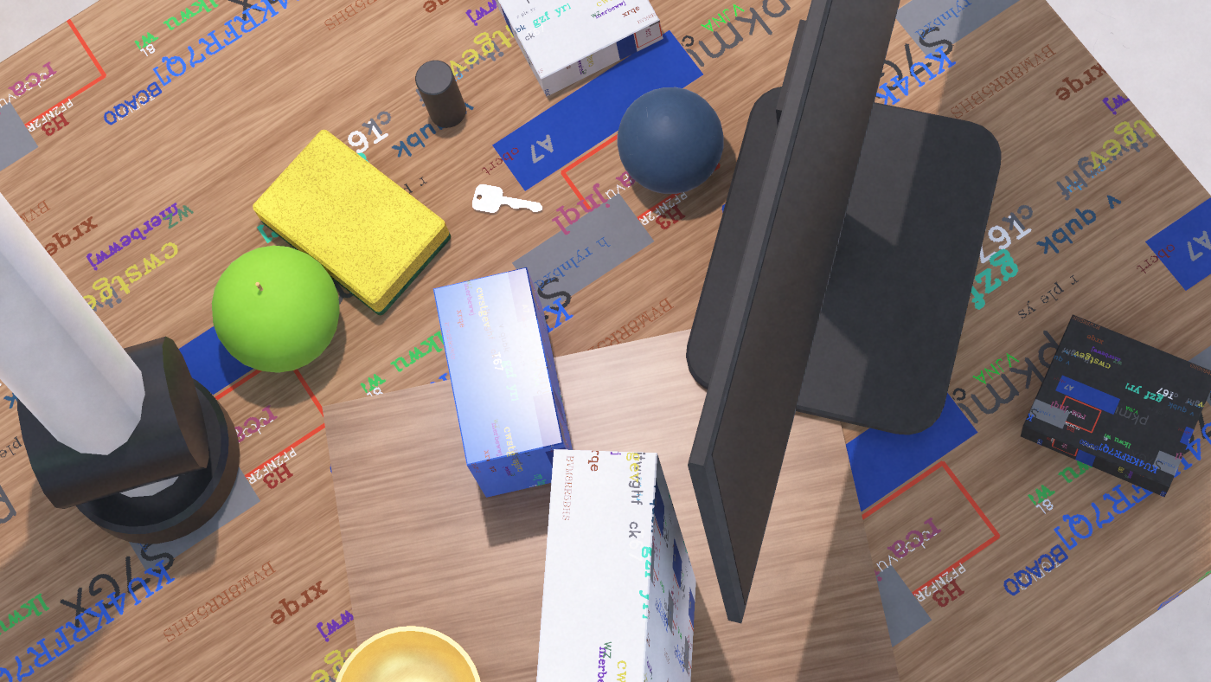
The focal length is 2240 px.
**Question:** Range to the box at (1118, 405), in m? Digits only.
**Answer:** 1.40

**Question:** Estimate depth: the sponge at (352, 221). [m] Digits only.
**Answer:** 1.49

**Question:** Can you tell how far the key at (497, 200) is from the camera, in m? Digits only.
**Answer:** 1.51

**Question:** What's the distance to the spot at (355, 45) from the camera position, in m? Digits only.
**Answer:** 1.57

